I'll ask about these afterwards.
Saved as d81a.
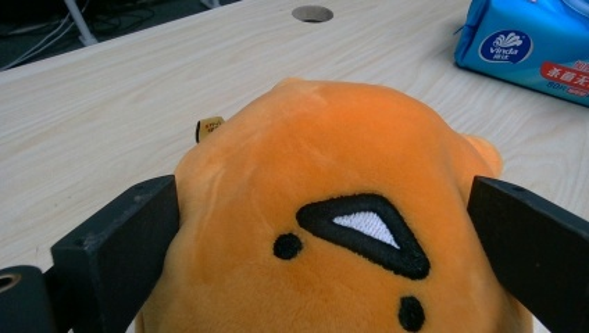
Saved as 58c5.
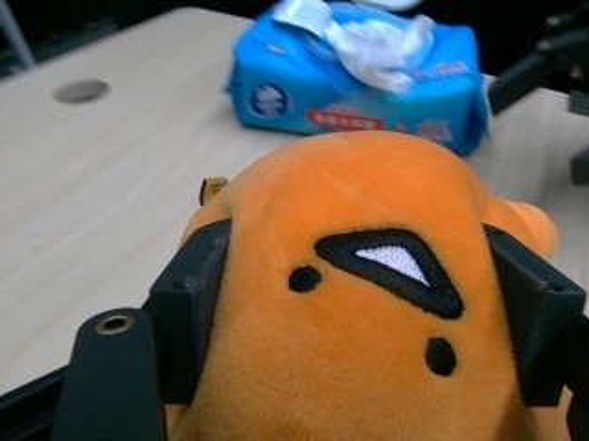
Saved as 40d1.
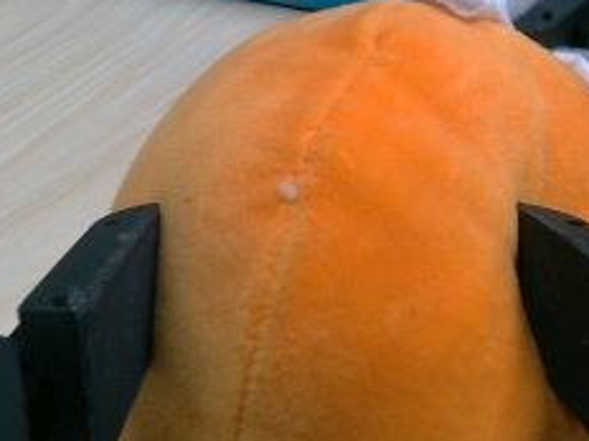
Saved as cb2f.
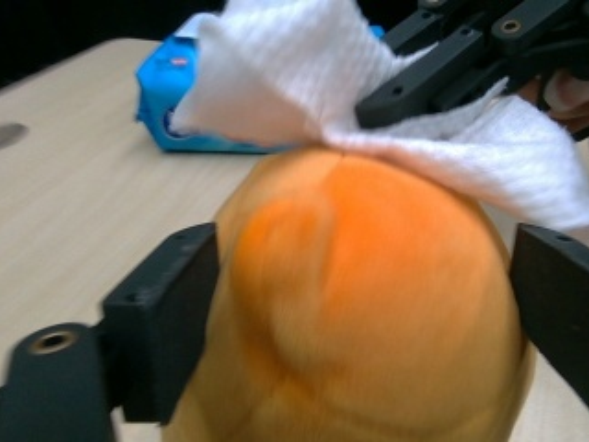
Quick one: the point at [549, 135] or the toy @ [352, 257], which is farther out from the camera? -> The point at [549, 135].
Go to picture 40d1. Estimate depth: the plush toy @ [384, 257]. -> Roughly 7.5 cm.
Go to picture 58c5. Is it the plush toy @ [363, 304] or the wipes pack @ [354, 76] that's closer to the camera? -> The plush toy.
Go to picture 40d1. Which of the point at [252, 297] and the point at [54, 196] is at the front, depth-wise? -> The point at [252, 297].
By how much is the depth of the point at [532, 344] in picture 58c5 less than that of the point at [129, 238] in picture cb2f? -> 20.8 cm.
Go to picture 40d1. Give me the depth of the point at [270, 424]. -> Roughly 7.0 cm.
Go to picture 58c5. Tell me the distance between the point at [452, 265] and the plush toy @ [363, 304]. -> Roughly 1.9 cm.
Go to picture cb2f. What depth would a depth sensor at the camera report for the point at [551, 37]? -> Roughly 10.5 cm.
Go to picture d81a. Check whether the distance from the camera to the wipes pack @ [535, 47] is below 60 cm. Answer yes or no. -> Yes.
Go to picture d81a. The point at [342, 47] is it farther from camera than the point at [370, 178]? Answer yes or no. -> Yes.
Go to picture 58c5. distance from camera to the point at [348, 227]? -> Roughly 7.9 cm.
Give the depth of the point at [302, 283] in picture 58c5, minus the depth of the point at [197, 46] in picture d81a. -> -22.9 cm.
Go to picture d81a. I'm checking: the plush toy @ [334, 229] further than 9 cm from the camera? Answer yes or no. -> No.
